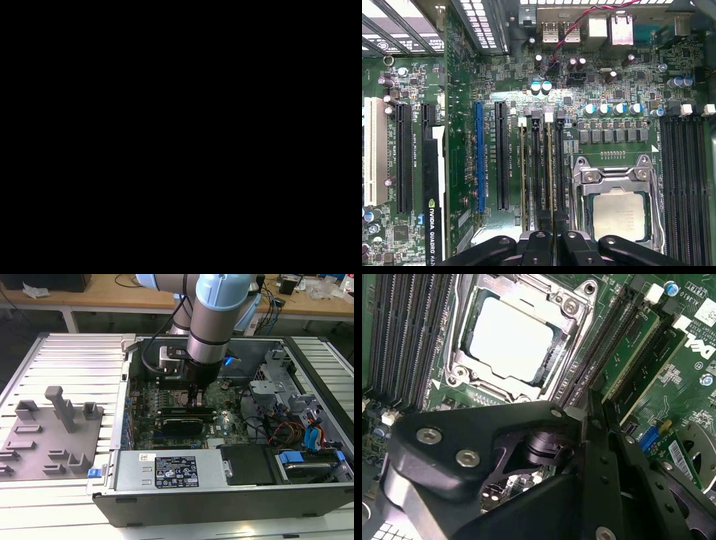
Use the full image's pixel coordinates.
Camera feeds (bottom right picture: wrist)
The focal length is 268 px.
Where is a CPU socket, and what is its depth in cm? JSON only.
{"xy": [512, 338], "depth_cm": 15.9}
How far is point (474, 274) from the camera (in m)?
0.144
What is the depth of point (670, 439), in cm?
17.1
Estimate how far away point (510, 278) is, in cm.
14.4
